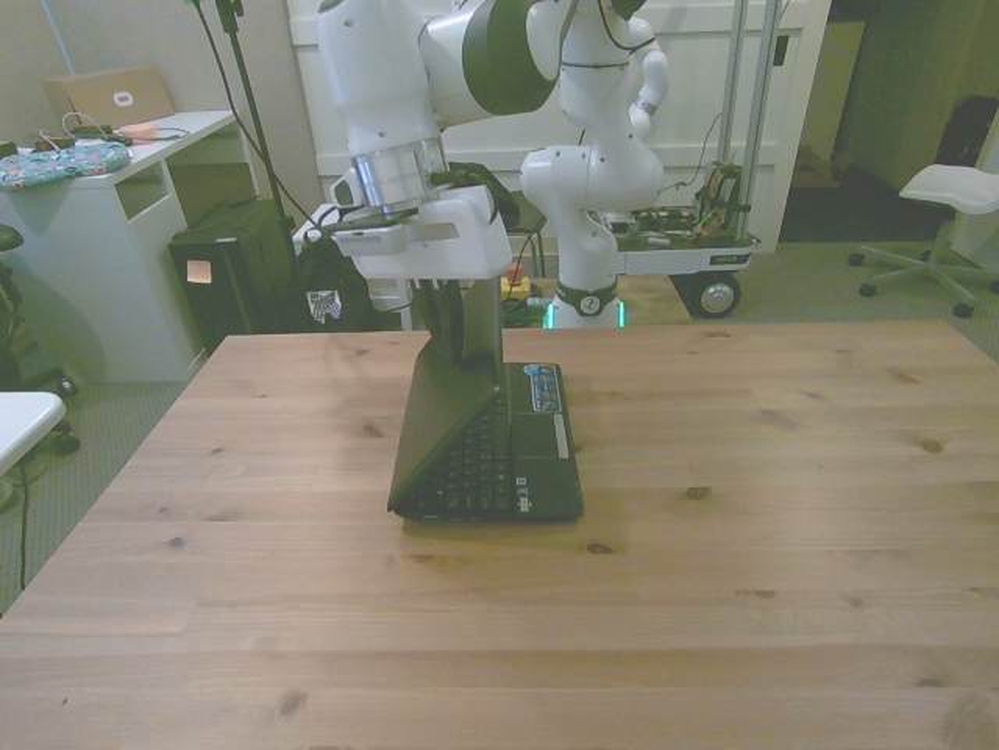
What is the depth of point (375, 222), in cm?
60.4
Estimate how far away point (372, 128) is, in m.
0.522
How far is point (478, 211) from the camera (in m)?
0.522
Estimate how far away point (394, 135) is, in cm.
52.2
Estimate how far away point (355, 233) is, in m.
0.633
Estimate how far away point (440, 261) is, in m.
0.570
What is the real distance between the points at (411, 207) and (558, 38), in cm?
19.9
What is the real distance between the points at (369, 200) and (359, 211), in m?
0.043
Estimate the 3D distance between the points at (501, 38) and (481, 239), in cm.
16.6
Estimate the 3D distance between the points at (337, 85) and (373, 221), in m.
0.128
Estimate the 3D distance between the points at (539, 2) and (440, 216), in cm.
20.2
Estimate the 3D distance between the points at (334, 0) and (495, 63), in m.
0.138
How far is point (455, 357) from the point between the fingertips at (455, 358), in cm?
1.3
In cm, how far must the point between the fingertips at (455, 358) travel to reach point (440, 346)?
2.3
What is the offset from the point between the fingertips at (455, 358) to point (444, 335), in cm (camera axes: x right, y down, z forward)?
-1.0, -2.4, -2.4
